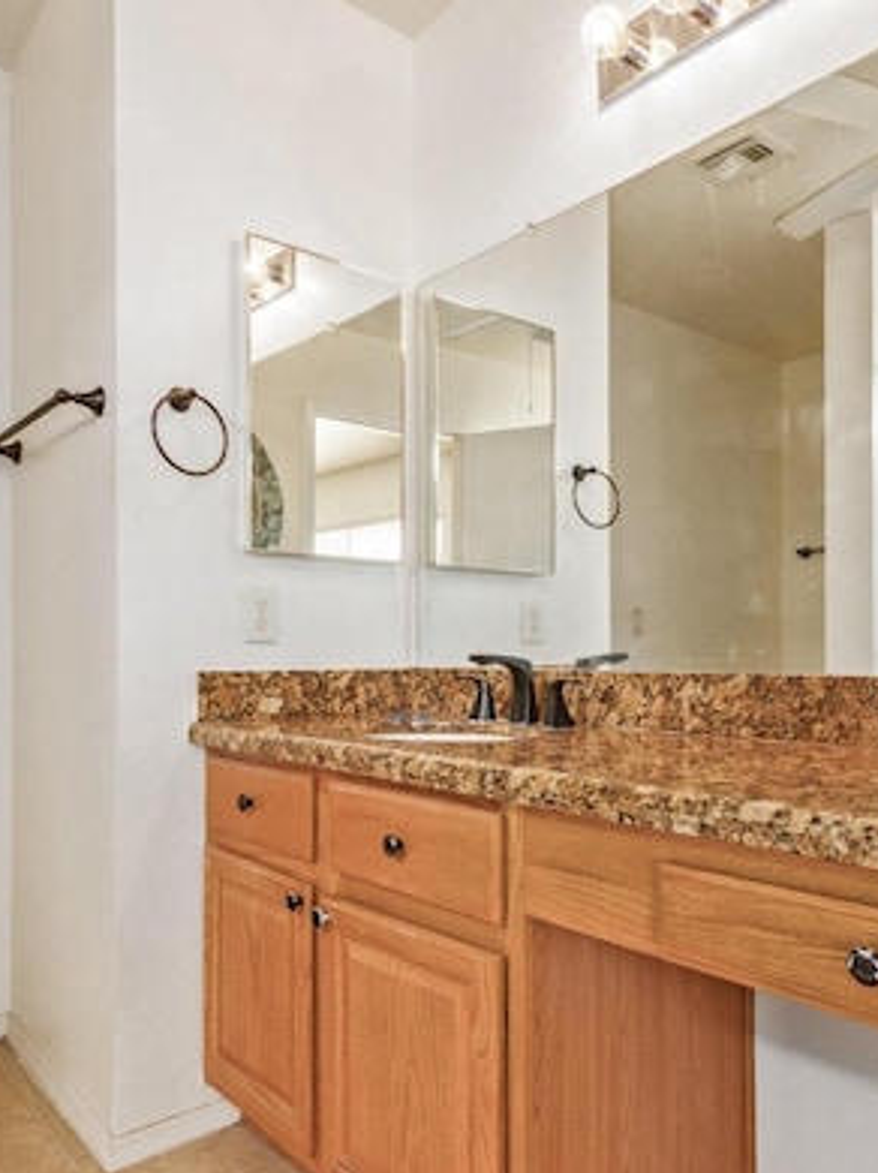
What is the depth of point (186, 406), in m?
1.801
